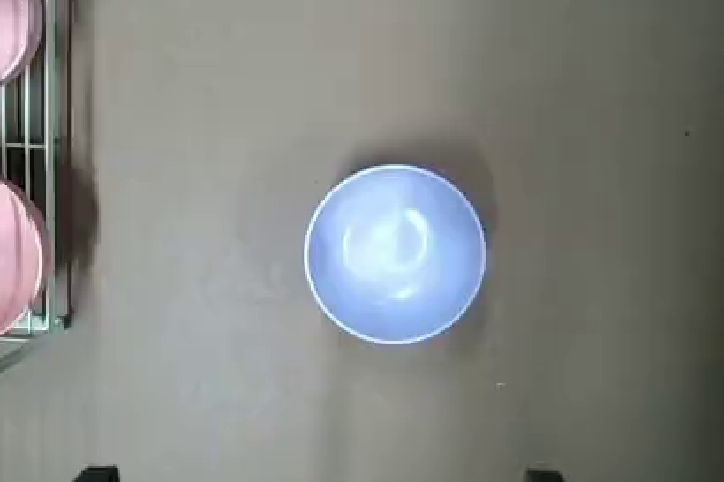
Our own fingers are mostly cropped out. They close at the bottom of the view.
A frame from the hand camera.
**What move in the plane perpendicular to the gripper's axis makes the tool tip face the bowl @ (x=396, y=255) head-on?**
2.8 centimetres to the right and 0.3 centimetres up in the gripper frame.

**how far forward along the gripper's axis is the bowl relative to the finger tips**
Close to 40.2 centimetres.

